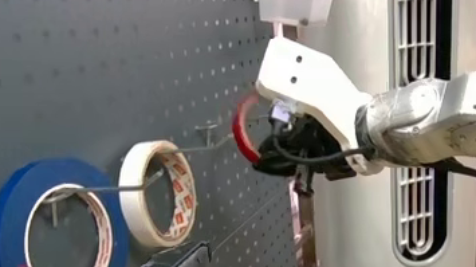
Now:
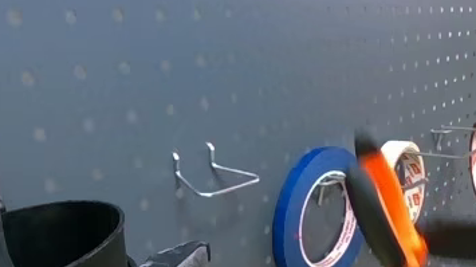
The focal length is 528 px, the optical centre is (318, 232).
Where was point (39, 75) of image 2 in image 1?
out of view
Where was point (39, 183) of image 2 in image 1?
out of view
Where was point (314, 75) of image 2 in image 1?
[6, 75]
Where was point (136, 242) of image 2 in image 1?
out of view
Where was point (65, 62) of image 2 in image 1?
out of view
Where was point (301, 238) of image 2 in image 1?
out of view
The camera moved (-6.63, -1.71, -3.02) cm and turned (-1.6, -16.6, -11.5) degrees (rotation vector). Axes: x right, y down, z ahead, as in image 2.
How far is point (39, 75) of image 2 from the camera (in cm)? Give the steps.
In image 1: out of view, so can't triangulate
Depth ≈ 23.0 cm
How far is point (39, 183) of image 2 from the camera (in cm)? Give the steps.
In image 1: out of view, so can't triangulate
Depth ≈ 24.1 cm
